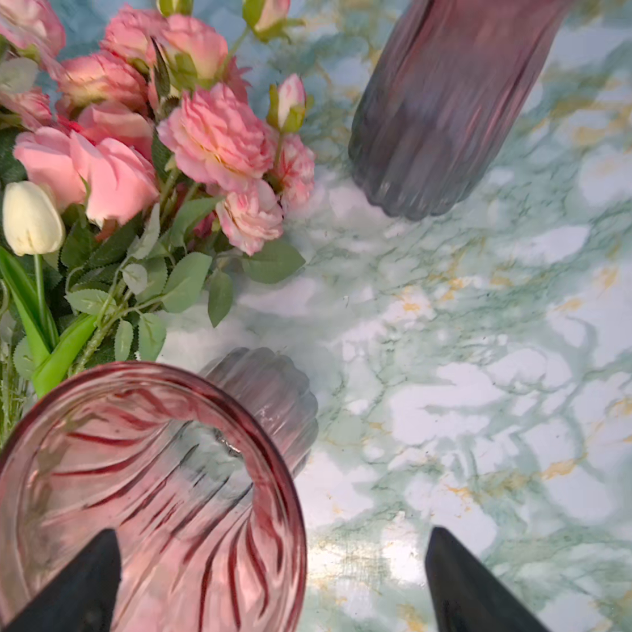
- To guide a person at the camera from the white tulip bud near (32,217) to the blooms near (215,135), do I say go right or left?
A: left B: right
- B: right
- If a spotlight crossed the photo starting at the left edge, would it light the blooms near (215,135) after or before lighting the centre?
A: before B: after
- A: before
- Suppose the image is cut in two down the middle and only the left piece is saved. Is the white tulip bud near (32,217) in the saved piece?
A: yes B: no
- A: yes
